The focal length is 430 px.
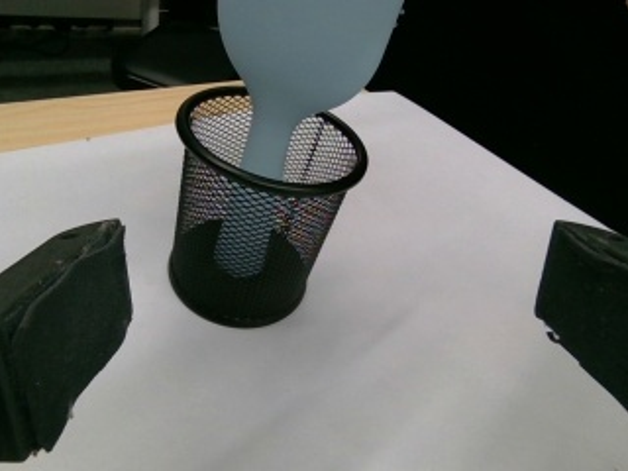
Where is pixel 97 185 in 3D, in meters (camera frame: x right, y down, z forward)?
(-0.145, -0.033, 0.280)

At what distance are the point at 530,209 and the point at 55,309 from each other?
45.0 cm

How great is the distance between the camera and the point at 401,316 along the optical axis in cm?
27.1

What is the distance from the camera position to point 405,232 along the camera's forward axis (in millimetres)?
340

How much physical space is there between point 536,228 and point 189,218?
0.337 meters

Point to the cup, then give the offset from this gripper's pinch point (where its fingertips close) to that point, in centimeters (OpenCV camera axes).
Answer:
[269,236], offset (-2.7, -0.2, 7.8)

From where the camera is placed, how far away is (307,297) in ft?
0.856

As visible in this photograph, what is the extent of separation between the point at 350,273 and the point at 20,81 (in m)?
1.669

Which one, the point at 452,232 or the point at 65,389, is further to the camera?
the point at 452,232

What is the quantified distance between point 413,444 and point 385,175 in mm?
245

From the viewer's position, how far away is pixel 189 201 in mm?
197

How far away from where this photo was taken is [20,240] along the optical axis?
0.232 metres

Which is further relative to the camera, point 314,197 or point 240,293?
point 240,293

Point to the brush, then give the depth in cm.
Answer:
[303,48], 15.9 cm

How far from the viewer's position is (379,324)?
10.30 inches

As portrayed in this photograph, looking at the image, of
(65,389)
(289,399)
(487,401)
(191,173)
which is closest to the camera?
(65,389)

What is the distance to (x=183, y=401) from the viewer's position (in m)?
0.194

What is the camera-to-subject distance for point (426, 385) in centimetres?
23.9

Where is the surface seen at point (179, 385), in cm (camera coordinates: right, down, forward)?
(-6.3, 7.1, 19.9)
